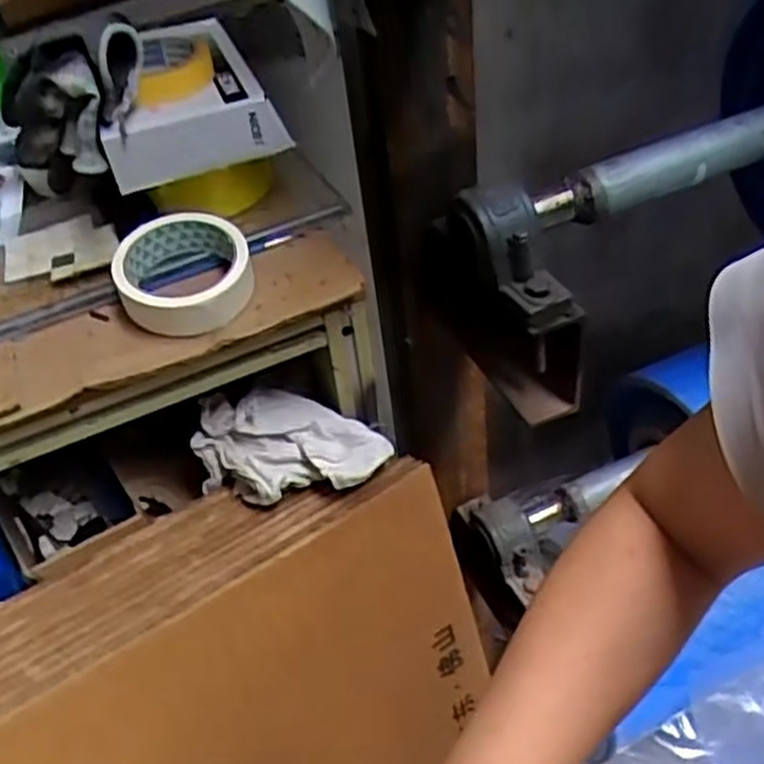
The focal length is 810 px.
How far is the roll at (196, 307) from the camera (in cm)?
58.1
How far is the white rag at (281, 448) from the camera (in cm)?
66.2
